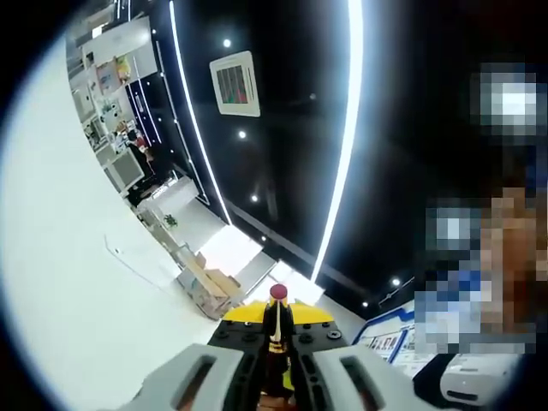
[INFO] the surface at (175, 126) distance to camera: 4.2 m.
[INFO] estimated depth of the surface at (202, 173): 4.9 m.
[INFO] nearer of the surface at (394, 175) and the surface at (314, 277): The surface at (394, 175).
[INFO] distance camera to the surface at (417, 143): 1.4 m.
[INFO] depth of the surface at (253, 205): 4.3 m.
